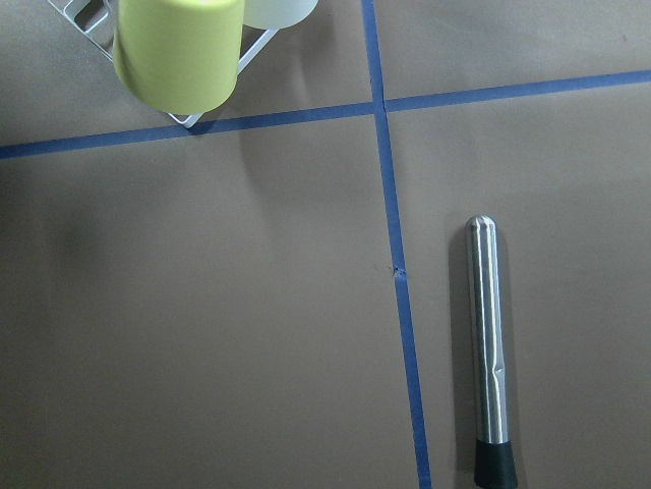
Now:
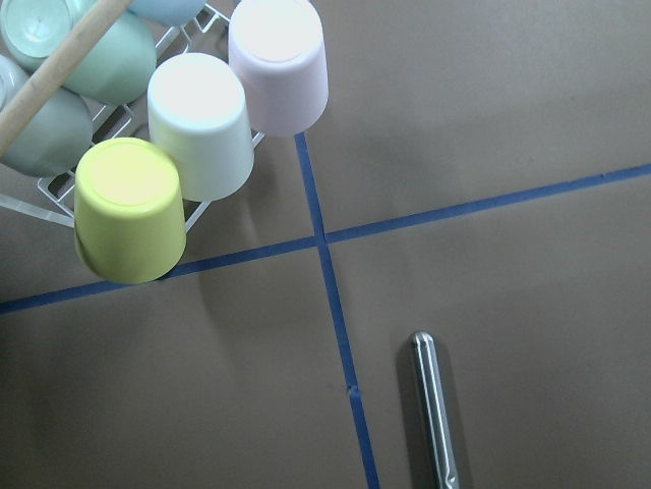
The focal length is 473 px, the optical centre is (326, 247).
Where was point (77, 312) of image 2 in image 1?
[105, 161]
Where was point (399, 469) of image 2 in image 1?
[439, 358]
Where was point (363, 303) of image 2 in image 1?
[419, 181]
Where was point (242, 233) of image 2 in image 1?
[292, 91]
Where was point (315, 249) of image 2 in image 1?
[372, 116]
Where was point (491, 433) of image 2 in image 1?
[542, 331]
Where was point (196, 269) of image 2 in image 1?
[238, 127]
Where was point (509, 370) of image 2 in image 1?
[569, 267]
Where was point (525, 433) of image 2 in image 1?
[578, 335]
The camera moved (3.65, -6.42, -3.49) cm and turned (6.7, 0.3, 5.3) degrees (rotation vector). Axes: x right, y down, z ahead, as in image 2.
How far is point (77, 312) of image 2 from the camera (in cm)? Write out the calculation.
Match in image 1: (105, 161)
Lens distortion: small
Corrected for the turn = (105, 161) rotated by (-6.7, -0.3, -5.3) degrees = (100, 238)
Disparity in y = 238 - 312 = -74 px
Pixels from centre = 238 - 247 = -9 px
Depth = (focal length * move down - pixels from centre * move ahead) / disparity = (473 * (-6.42) - (-9) * (-3.49)) / (-74) = (-3036.66 - 31.41) / (-74) = -3068.07 / (-74) = 41.5 cm
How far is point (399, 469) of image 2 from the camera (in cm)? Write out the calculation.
Match in image 1: (439, 358)
Lens distortion: small
Corrected for the turn = (439, 358) rotated by (-6.7, -0.3, -5.3) degrees = (453, 407)
Disparity in y = 407 - 469 = -62 px
Pixels from centre = 407 - 247 = 160 px
Depth = (focal length * move down - pixels from centre * move ahead) / disparity = (473 * (-6.42) - 160 * (-3.49)) / (-62) = (-3036.66 - (-558.4)) / (-62) = -2478.26 / (-62) = 40.0 cm
